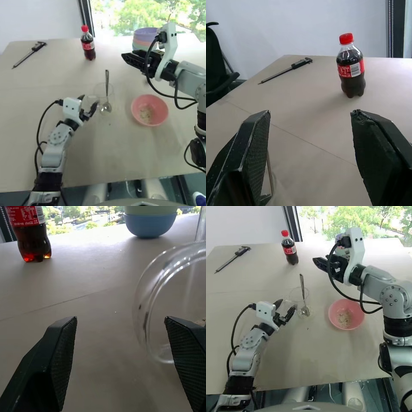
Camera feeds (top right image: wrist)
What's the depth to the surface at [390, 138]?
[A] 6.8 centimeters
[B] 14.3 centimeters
[A] 6.8 centimeters
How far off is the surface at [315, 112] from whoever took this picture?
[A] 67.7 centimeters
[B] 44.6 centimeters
[B] 44.6 centimeters
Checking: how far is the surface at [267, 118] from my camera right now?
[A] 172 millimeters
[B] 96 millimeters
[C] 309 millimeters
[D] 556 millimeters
[B] 96 millimeters
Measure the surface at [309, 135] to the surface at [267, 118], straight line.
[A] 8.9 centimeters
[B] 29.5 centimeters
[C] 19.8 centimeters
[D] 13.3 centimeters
[B] 29.5 centimeters
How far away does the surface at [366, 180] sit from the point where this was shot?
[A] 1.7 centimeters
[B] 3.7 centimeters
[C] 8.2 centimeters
[C] 8.2 centimeters
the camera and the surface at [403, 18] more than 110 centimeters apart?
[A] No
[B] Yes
[A] No
